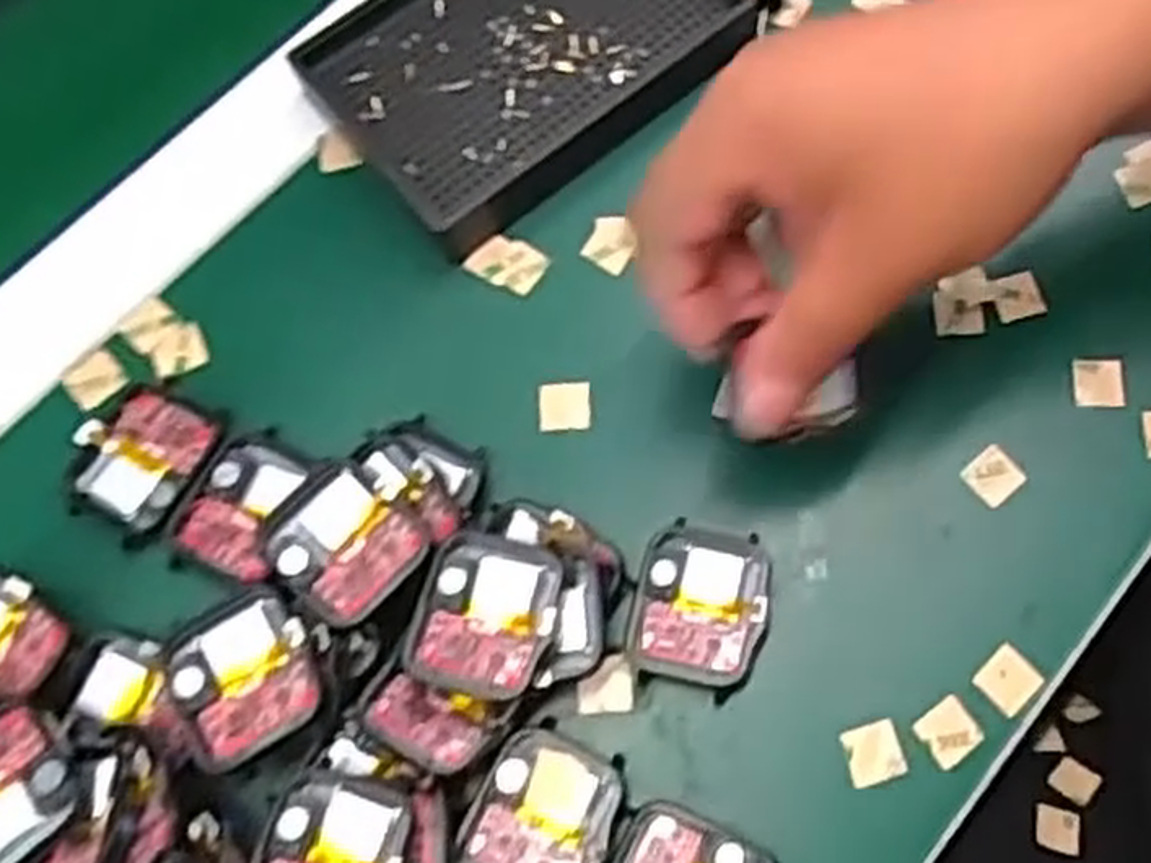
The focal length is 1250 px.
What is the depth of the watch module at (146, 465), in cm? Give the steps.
Opposite edges: (175, 395), (97, 515)
Actual span ≈ 4.4 cm
Apparent span = √((175 - 97)² + (515 - 395)²) = 143 px
Depth = focal length · actual span / apparent span = 1250 · 4.4 / 143 = 38.5 cm
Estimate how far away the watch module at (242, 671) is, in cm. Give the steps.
Opposite edges: (170, 716), (312, 635)
Actual span ≈ 4.5 cm
Apparent span = √((312 - 170)² + (716 - 635)²) = 163 px
Depth = focal length · actual span / apparent span = 1250 · 4.5 / 163 = 34.5 cm
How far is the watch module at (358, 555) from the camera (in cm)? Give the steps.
Opposite edges: (408, 510), (309, 614)
Actual span ≈ 4.1 cm
Apparent span = √((408 - 309)² + (614 - 510)²) = 144 px
Depth = focal length · actual span / apparent span = 1250 · 4.1 / 144 = 35.6 cm
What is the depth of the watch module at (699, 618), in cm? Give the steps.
Opposite edges: (722, 529), (685, 685)
Actual span ≈ 4.7 cm
Apparent span = √((722 - 685)² + (685 - 529)²) = 160 px
Depth = focal length · actual span / apparent span = 1250 · 4.7 / 160 = 36.7 cm
